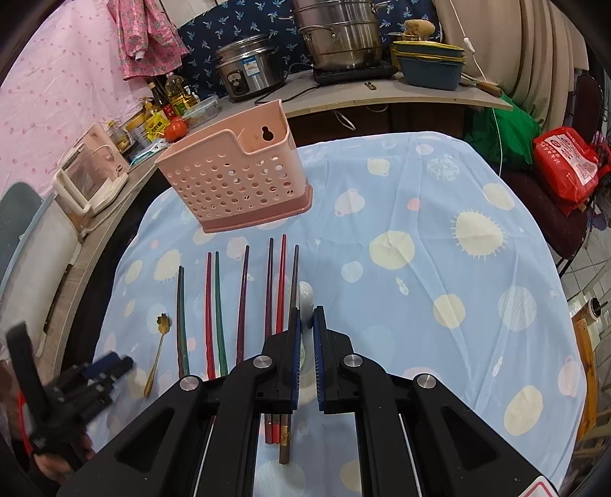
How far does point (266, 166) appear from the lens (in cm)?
26.7

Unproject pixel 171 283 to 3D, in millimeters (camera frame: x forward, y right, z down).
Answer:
(316, -206, 39)

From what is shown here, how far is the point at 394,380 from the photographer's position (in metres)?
0.065

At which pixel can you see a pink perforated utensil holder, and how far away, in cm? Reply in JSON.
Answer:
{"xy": [233, 180], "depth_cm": 27.9}

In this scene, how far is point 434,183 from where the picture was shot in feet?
0.903

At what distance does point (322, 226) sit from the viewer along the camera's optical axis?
11.60 inches

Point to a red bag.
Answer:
[565, 168]

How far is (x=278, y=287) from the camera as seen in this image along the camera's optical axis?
0.260 metres

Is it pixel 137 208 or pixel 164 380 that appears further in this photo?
pixel 137 208

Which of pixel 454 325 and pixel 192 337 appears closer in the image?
pixel 454 325

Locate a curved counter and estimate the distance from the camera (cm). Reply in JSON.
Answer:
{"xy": [382, 98], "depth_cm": 47.6}

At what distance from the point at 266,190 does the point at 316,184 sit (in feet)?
0.287

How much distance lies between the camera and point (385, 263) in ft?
0.782

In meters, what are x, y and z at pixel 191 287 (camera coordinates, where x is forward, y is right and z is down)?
(0.299, -0.161, 0.042)

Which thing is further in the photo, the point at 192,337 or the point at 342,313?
the point at 192,337

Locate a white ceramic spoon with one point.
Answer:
(306, 296)

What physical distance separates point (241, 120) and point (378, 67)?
614mm

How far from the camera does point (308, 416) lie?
6.75 inches

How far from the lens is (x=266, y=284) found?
267 mm

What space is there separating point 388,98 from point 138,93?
1.131 m

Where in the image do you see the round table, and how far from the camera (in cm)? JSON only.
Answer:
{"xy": [439, 237], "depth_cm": 23.3}

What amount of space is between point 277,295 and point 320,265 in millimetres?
58
